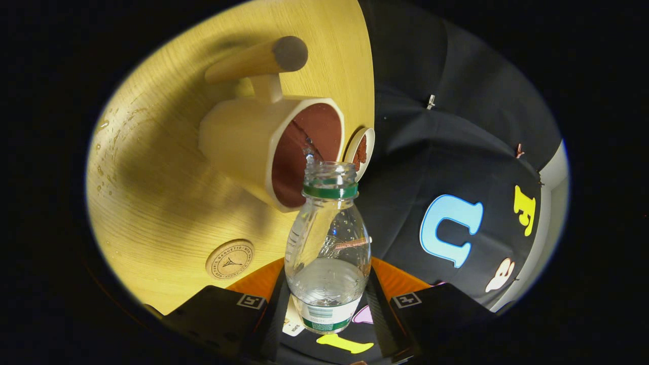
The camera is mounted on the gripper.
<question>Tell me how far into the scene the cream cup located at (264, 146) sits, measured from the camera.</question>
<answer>~2.7 inches</answer>
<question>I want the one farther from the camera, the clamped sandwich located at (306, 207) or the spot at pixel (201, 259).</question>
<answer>No clamped sandwich in view, so I can't say.</answer>
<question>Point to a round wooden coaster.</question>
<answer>(229, 259)</answer>
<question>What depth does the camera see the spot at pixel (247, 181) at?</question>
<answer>~3.3 inches</answer>
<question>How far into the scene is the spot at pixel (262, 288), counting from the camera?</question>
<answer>~3.2 inches</answer>
